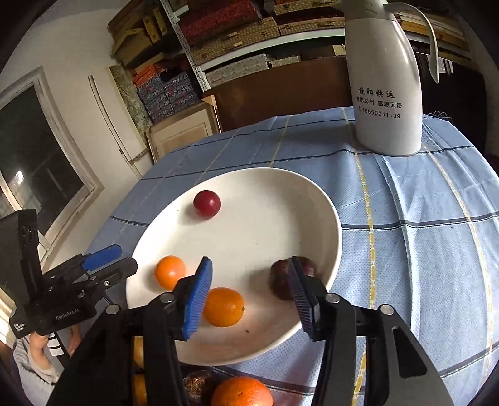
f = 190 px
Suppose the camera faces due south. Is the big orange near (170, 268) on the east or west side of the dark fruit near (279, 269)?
East
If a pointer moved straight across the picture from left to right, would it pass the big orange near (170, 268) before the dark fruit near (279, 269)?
Yes
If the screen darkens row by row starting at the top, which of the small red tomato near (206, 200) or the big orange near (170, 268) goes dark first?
The small red tomato
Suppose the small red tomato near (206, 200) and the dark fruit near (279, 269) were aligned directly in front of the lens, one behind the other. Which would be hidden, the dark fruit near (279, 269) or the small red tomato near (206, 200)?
The small red tomato
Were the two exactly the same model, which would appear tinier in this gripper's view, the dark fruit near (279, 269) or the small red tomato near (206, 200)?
The small red tomato
